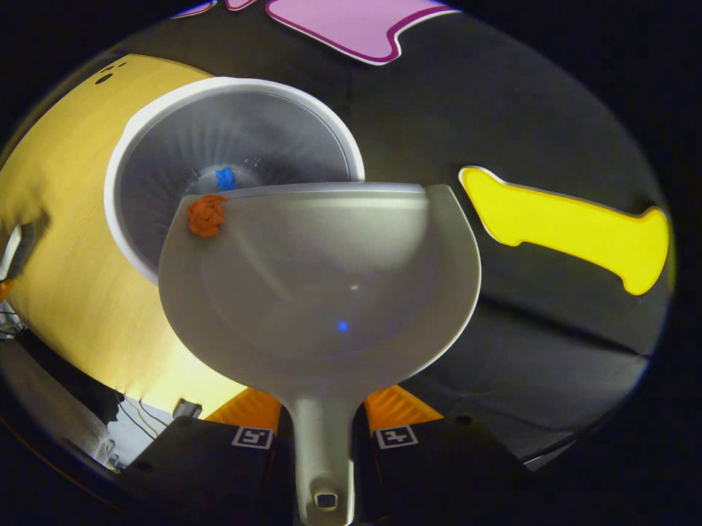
From the lens, the point at (246, 302) is about 15.8 centimeters away.
Relative to the camera, the point at (478, 352) sits at a depth of 49.0 centimeters.
The camera's distance to the point at (364, 215) comes out to 17.8 centimeters.
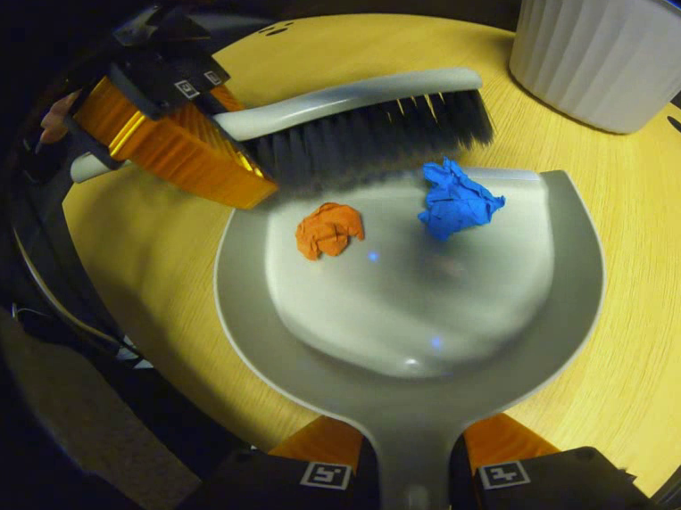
From the lens, the point at (543, 180) is about 15.0 centimeters away.
Relative to the camera, the point at (428, 333) sits at a depth of 15.0 centimeters.
The camera's distance to the point at (510, 151) comes out to 19.7 centimeters.
